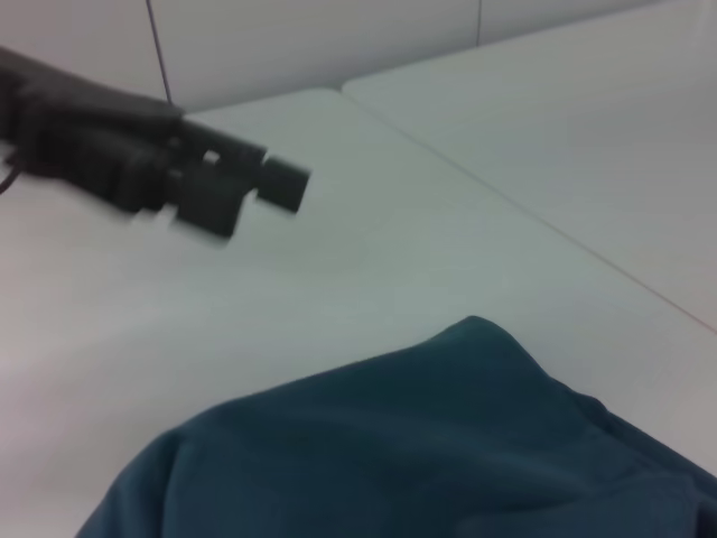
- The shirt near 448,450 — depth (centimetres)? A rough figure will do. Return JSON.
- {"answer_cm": 34}
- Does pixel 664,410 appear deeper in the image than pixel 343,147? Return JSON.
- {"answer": false}
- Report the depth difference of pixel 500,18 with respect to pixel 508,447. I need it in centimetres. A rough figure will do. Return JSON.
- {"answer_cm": 49}
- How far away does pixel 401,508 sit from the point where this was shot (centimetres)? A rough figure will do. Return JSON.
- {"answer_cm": 32}
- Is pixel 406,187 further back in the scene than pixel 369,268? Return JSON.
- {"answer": true}
